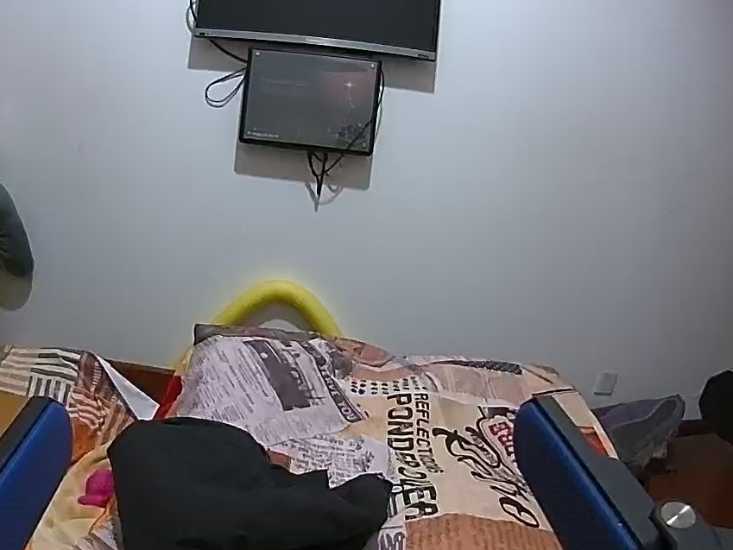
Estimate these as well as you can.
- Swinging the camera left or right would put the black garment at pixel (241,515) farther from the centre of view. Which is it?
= right
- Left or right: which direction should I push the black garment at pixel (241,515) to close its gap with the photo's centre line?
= right
